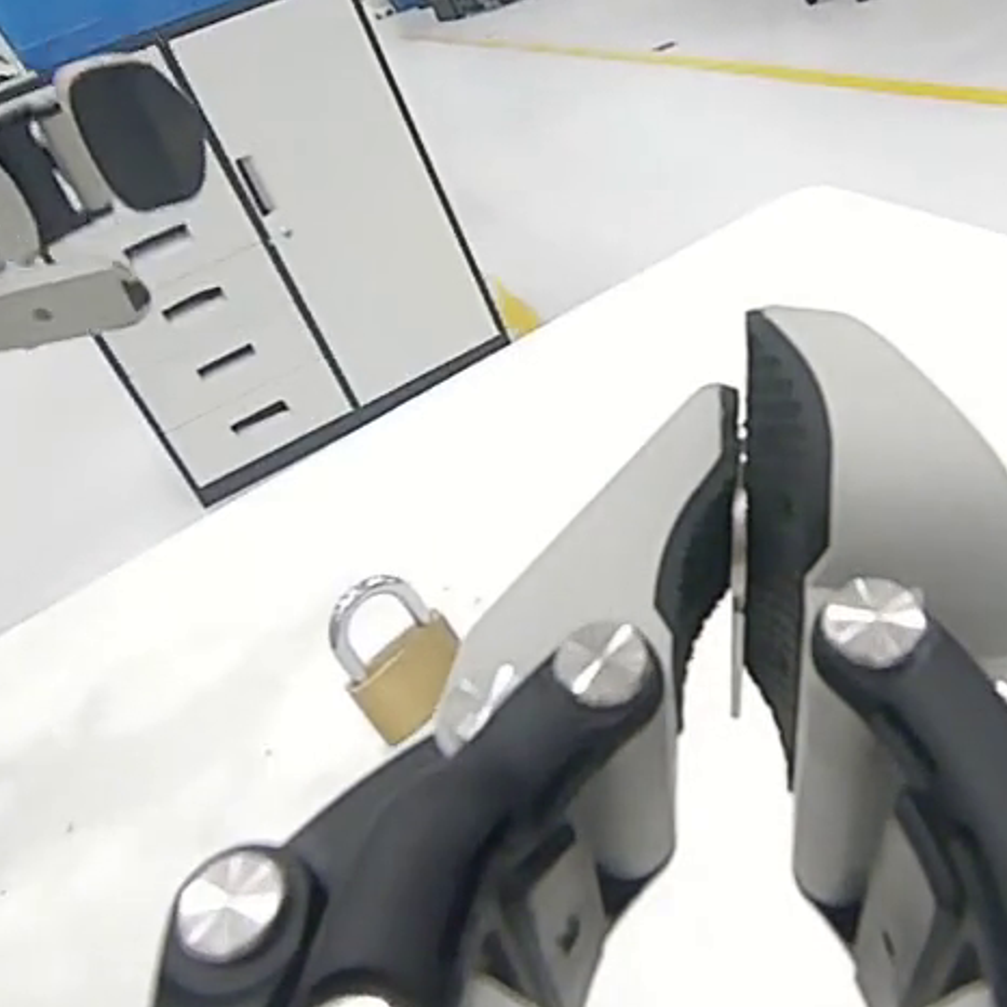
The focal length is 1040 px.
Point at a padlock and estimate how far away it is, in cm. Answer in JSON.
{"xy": [409, 673], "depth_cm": 39.7}
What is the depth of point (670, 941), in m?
0.282
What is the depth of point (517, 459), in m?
0.545
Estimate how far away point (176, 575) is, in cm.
57.2
